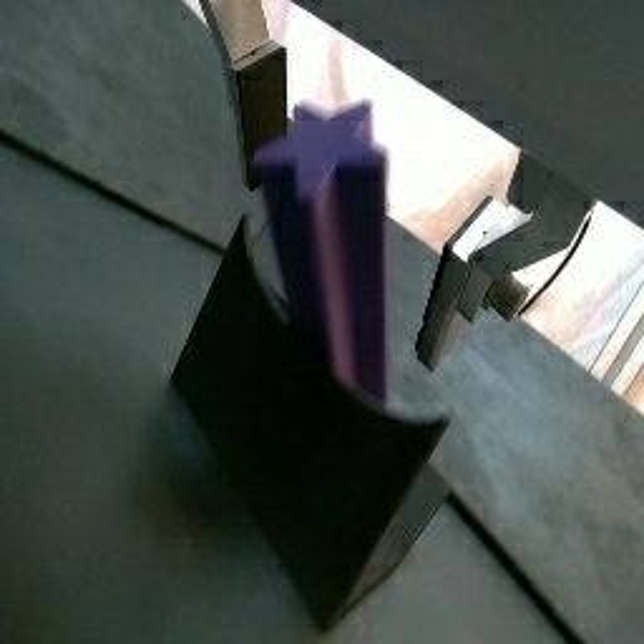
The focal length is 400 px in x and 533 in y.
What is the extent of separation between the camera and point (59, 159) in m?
0.315

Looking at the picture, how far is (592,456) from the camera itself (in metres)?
0.357

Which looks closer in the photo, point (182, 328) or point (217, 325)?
point (217, 325)

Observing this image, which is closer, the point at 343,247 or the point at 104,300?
the point at 343,247

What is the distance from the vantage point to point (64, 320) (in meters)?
0.181

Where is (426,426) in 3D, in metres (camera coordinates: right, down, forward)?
(0.038, 0.026, 0.135)

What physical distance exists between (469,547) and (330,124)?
10.30 inches

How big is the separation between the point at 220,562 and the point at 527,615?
24.0 cm

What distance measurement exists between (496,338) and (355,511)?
1.133ft

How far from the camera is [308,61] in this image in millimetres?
770

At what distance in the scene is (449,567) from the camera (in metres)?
0.247

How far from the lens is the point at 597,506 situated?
332 millimetres

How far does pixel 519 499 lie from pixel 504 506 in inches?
0.62

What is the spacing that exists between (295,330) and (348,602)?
82mm

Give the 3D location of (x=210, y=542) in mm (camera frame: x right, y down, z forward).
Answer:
(-37, 59, 140)

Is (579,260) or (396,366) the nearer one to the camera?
(396,366)

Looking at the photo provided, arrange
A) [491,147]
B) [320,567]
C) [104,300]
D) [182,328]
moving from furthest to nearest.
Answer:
[491,147] > [182,328] > [104,300] > [320,567]

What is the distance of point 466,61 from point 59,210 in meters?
0.287

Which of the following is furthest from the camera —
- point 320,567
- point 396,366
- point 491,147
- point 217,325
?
point 491,147

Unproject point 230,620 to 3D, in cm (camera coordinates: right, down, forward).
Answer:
(-2.6, 6.9, 12.2)

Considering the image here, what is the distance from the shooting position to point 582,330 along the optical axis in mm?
505

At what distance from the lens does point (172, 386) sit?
7.82 inches

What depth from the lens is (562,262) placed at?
507 mm
